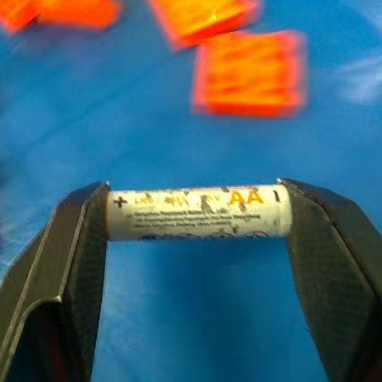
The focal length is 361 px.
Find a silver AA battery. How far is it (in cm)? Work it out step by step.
Location: (199, 212)
Edges: (198, 188), (199, 237)
Span in the image = √((199 - 198)² + (237 - 188)²) = 49 px
Real span ≈ 1.3 cm
Depth = focal length · real span / span in the image = 361 · 1.3 / 49 = 9.6 cm
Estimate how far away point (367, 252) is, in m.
0.065
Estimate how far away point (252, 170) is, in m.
0.133
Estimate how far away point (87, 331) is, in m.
0.070
